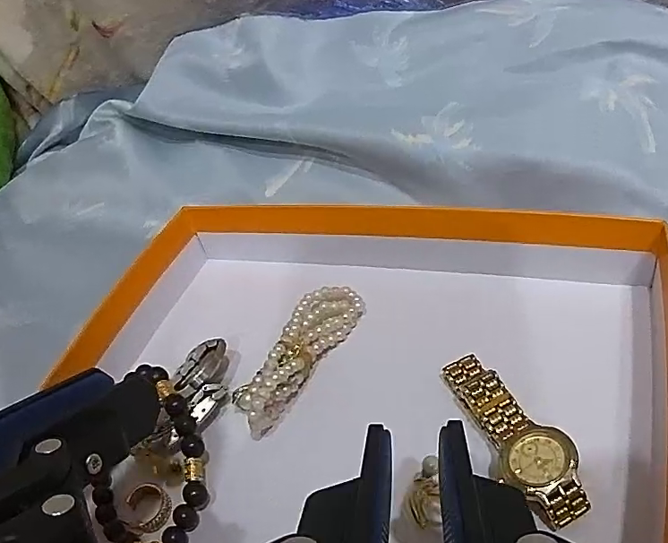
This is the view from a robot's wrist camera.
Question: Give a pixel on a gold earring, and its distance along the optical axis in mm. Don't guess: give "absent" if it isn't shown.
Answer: [423, 498], 147 millimeters

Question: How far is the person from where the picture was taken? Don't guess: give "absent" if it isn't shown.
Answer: absent

